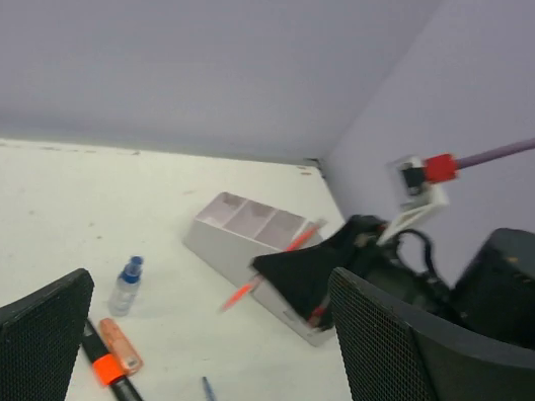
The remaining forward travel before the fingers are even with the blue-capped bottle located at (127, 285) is 20.7 cm.
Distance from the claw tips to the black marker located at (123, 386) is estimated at 41.0 cm.
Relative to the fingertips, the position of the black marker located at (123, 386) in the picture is lower.
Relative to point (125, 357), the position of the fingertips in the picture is higher.
